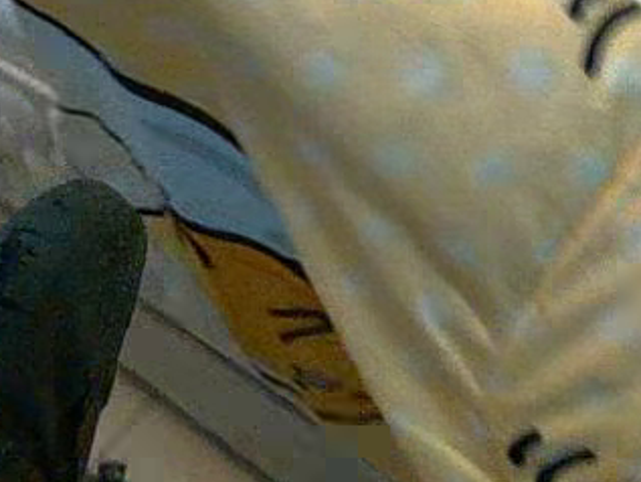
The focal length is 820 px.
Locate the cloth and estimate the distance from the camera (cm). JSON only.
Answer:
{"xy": [522, 7], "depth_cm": 21.7}

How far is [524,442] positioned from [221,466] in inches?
26.67

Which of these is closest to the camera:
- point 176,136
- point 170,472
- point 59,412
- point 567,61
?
point 59,412

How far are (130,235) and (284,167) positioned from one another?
0.147 metres

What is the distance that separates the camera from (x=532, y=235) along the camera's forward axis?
0.749 feet

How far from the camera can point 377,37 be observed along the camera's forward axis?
0.216 m

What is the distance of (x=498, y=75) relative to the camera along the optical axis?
21.6 cm

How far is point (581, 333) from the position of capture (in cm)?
23.3

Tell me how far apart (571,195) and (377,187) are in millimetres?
54

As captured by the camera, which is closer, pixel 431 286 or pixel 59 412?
pixel 59 412

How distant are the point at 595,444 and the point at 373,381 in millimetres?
68

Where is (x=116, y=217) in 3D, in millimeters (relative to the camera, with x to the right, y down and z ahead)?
(-24, -3, 98)

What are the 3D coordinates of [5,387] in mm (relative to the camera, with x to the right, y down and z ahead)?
(-25, 12, 69)

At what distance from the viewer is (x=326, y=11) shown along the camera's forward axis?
21.7cm

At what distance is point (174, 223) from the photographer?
34.3cm

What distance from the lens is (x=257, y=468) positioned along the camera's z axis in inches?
34.41

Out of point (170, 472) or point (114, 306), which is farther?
point (170, 472)

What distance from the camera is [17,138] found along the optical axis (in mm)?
683
